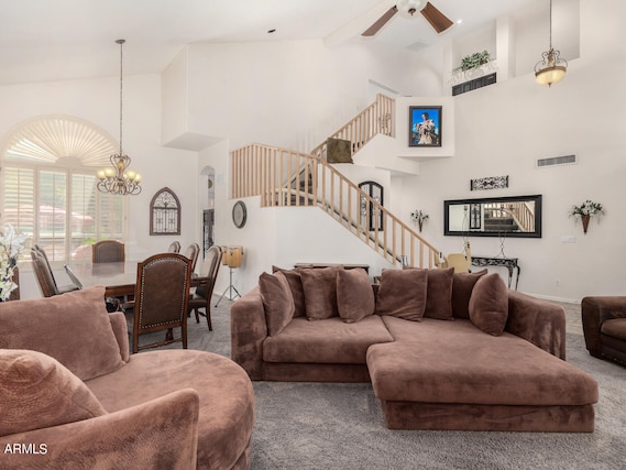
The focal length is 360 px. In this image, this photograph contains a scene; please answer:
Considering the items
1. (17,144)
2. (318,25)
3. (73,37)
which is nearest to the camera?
(73,37)

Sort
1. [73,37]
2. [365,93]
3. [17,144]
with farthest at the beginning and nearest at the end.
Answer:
[365,93], [17,144], [73,37]

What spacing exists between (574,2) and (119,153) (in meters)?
8.97

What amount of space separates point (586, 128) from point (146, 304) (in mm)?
7038

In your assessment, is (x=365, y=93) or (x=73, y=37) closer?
(x=73, y=37)

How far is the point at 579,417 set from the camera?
6.64 ft

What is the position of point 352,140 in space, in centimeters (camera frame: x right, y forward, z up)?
(86, 768, 205)

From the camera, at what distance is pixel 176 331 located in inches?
165

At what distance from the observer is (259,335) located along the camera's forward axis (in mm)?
2782

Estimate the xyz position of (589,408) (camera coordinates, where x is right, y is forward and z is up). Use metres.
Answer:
(1.61, 2.04, -1.02)

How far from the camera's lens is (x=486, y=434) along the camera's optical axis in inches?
81.0

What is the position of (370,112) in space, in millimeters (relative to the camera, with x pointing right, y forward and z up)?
(1236, 7618, 2623)

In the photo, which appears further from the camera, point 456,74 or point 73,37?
point 456,74

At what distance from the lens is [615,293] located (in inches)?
218

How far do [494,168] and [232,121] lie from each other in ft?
17.1

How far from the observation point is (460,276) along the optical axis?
10.7 feet

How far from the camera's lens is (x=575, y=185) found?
597cm

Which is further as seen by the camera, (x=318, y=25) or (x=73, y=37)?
(x=318, y=25)

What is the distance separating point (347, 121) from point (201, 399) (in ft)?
24.3

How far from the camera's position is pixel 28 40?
4332mm

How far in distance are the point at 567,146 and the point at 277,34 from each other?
220 inches

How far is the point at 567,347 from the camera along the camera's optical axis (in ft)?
12.0

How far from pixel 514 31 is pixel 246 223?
7152mm
